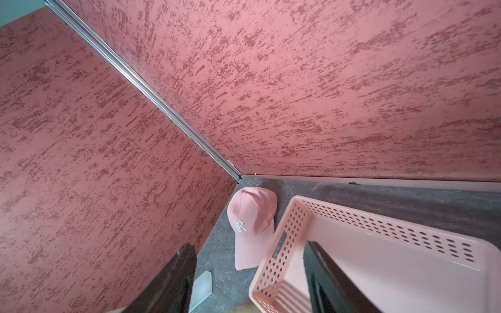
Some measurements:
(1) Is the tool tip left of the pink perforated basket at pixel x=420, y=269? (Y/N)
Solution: Y
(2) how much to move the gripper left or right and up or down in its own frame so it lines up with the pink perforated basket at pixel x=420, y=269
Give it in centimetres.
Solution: right by 30; down by 22
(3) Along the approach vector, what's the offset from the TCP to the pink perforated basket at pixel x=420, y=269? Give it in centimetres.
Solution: 13
